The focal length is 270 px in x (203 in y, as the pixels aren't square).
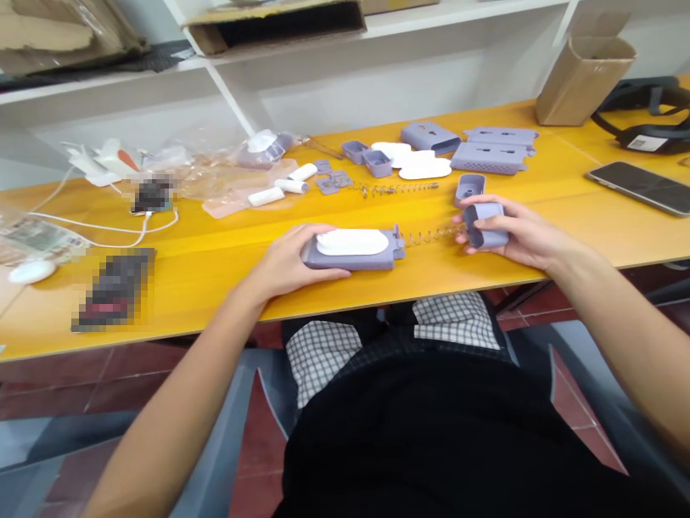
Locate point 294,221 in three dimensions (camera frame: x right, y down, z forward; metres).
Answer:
(-0.088, -0.089, 0.477)

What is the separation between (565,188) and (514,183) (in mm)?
77

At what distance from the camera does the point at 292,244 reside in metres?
0.339

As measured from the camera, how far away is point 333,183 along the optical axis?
1.670ft

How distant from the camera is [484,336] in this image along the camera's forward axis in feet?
1.488

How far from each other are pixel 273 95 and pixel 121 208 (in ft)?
1.889

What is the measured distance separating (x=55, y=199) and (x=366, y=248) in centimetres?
79.4

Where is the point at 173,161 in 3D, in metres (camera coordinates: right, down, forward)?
(-0.399, -0.304, 0.637)

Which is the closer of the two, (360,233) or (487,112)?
(360,233)

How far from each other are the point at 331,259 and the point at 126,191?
0.563 m

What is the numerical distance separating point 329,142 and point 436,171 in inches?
11.39

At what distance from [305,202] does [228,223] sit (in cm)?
14.6

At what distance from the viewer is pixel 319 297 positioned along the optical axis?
0.372 m

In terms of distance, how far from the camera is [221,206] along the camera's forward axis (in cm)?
49.8

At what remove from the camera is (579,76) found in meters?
0.410

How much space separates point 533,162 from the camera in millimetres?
470

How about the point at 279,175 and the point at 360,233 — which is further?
the point at 279,175

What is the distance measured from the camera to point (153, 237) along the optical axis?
0.512 meters

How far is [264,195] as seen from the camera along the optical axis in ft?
1.650

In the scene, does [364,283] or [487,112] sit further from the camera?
[487,112]

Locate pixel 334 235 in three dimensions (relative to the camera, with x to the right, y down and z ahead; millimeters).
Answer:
(-13, -42, 357)
